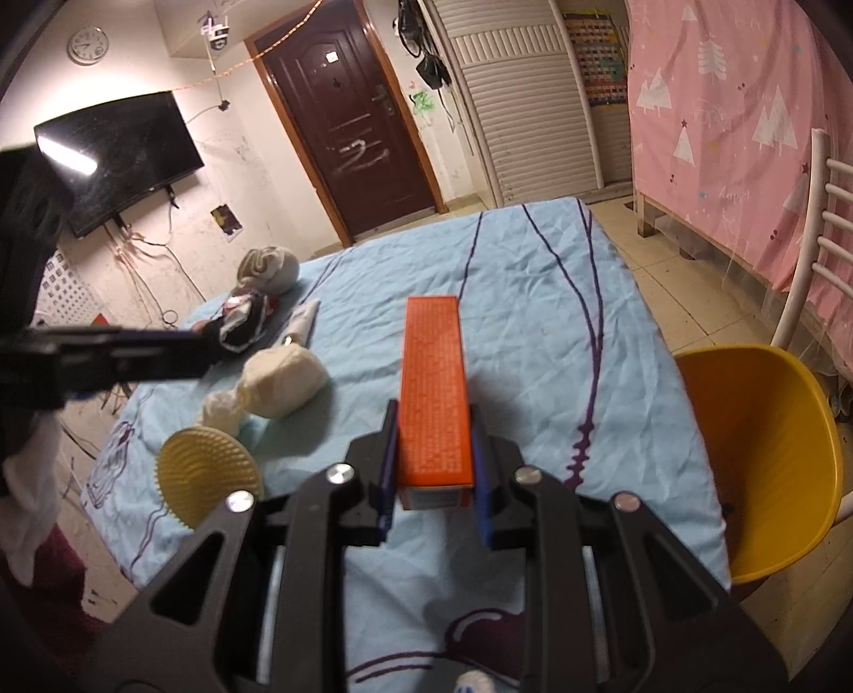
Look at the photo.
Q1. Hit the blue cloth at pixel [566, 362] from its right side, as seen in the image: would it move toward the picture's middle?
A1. yes

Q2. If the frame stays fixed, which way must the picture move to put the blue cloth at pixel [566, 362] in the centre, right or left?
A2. left

